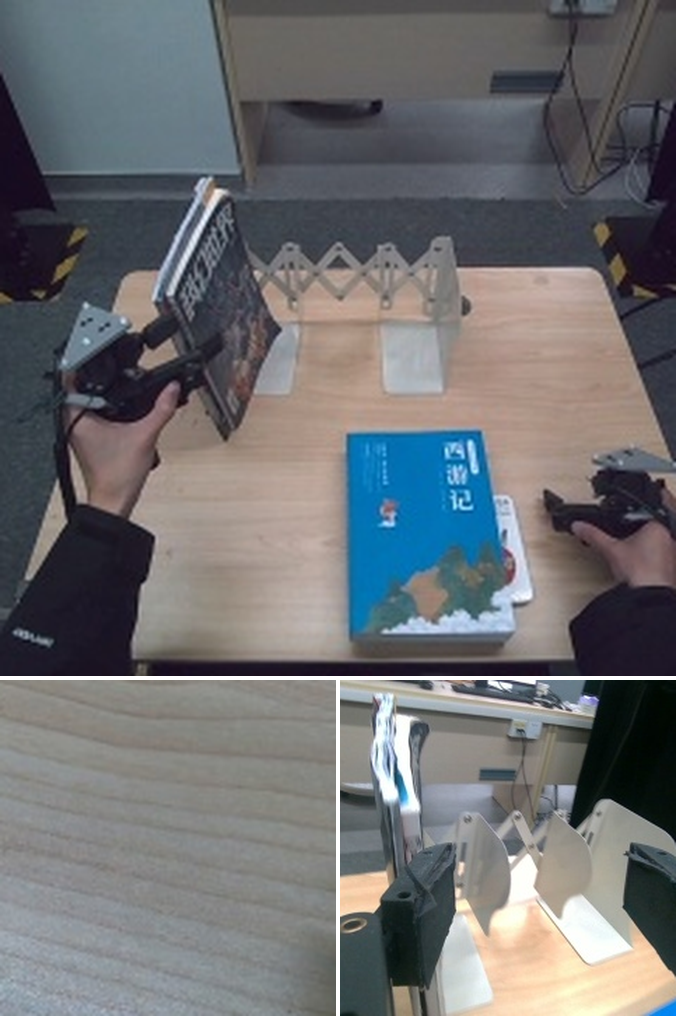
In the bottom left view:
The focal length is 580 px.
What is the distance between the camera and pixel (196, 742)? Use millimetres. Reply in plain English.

The distance between the lens and pixel (196, 742) is 126 millimetres.

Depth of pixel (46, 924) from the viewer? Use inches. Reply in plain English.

The z-distance from the camera to pixel (46, 924) is 4.0 inches.

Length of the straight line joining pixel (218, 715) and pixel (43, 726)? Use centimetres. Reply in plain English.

Between pixel (218, 715) and pixel (43, 726), the distance is 3.8 centimetres.

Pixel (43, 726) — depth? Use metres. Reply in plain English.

Looking through the camera, pixel (43, 726) is about 0.121 metres away.

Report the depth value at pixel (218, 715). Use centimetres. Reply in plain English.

From the viewpoint of this photo, pixel (218, 715) is 13.1 centimetres away.

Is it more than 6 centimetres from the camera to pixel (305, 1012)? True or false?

True

